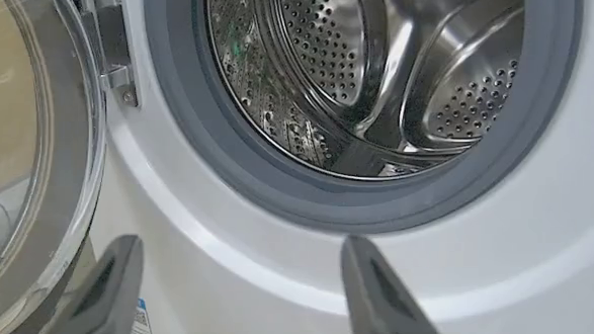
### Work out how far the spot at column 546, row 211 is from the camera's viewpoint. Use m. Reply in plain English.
Its depth is about 0.370 m.

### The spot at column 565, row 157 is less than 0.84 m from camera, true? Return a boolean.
True

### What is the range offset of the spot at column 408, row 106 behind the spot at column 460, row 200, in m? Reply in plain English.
The spot at column 408, row 106 sits 0.380 m further back.

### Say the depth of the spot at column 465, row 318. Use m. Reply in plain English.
I'd estimate 0.411 m.

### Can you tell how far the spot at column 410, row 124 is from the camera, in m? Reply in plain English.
Its depth is about 0.785 m.

